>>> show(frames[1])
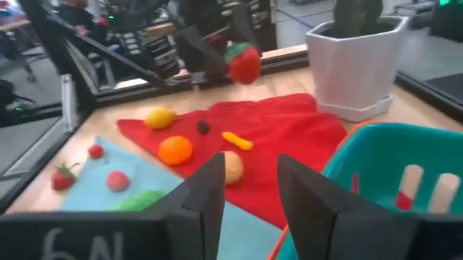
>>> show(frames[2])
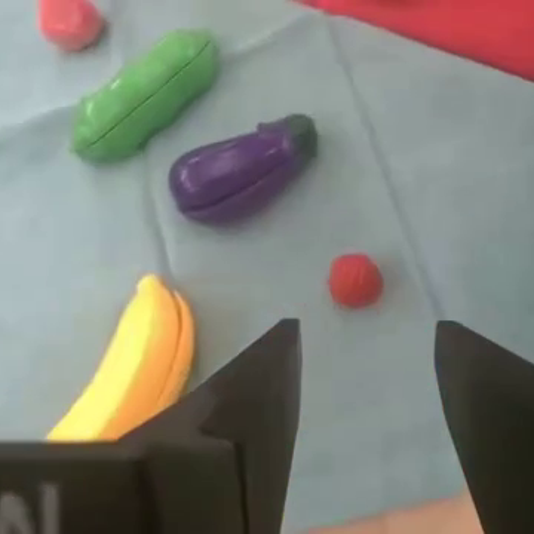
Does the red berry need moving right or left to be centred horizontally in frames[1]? Right.
